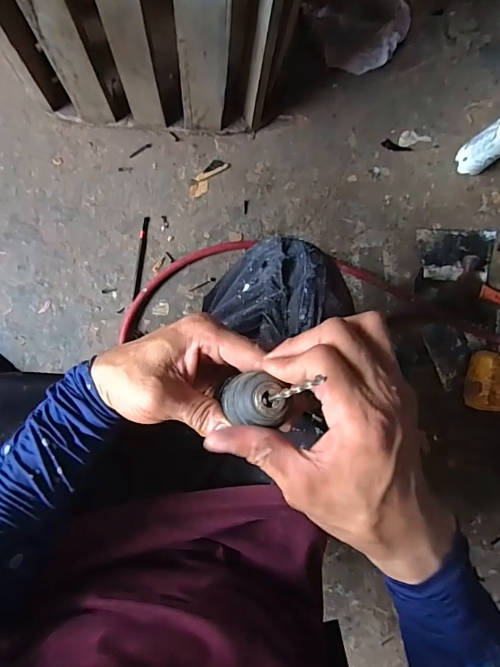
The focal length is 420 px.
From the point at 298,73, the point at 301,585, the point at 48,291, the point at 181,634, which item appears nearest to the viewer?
the point at 181,634

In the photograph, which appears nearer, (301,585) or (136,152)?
(301,585)

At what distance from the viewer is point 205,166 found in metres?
0.756

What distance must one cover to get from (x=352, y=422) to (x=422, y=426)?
0.595 metres

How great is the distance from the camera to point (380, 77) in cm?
79.7

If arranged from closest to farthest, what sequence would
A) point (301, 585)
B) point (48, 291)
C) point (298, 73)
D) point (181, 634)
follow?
point (181, 634)
point (301, 585)
point (48, 291)
point (298, 73)

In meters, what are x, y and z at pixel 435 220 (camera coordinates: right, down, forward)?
(0.330, -0.200, 0.785)

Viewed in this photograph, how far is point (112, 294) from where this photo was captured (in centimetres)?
71.6

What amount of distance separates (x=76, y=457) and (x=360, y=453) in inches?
8.07

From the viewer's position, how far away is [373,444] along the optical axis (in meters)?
0.215

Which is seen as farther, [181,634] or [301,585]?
[301,585]

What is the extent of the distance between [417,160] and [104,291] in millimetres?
599

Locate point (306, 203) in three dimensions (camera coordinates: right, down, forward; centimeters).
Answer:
(9.9, -22.4, 76.3)

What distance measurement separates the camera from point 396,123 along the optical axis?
2.600 feet

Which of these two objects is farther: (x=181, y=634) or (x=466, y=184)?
(x=466, y=184)

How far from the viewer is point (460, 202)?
2.610ft

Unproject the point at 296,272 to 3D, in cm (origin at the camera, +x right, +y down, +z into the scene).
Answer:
(4.9, -6.4, 45.9)

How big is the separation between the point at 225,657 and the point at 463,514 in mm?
623

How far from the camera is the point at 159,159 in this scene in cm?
74.5

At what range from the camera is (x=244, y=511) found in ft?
1.242

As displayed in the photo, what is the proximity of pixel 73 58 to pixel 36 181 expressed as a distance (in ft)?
0.721

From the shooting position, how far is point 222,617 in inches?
11.61

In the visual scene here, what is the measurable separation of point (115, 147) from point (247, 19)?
297mm
